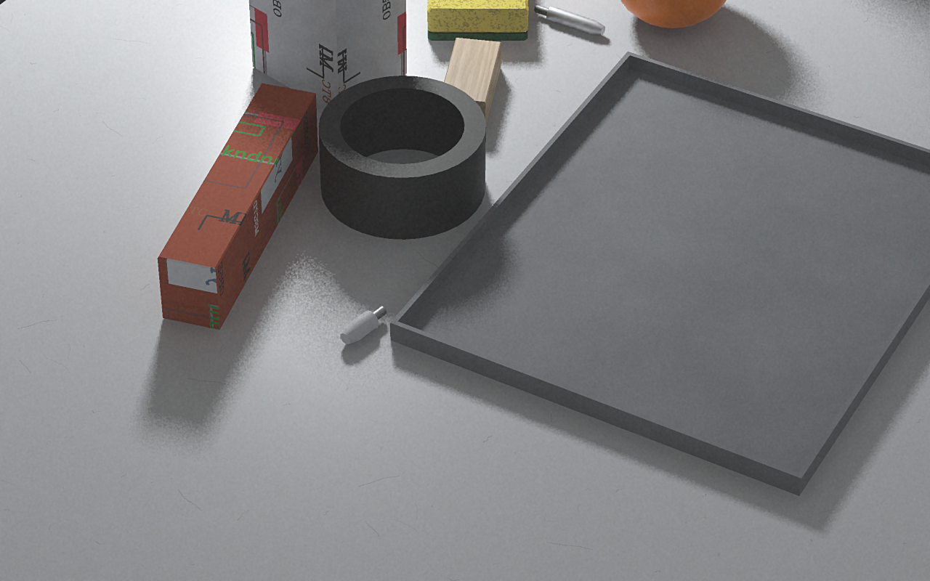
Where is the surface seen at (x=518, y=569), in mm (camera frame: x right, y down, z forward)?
(28, 149, 1468)

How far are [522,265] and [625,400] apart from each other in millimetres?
131

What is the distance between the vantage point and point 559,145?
68.38 inches

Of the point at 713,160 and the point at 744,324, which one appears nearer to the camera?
the point at 744,324

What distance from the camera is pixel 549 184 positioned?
1.711 meters

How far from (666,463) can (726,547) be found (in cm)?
7.0

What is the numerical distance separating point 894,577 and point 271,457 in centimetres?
34.7

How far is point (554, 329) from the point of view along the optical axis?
1.609 meters

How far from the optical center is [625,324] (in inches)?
63.46

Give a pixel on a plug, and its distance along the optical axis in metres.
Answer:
(362, 325), 1.599 metres

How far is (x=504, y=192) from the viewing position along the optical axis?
1687 millimetres

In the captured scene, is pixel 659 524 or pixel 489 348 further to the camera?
pixel 489 348

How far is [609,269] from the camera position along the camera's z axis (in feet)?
5.413

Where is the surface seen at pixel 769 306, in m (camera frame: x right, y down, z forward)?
(0.179, 0.010, 1.625)

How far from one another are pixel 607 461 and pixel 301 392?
18.1 cm

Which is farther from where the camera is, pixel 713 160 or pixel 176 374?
pixel 713 160

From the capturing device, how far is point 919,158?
1726 millimetres

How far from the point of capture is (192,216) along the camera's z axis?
5.300 ft
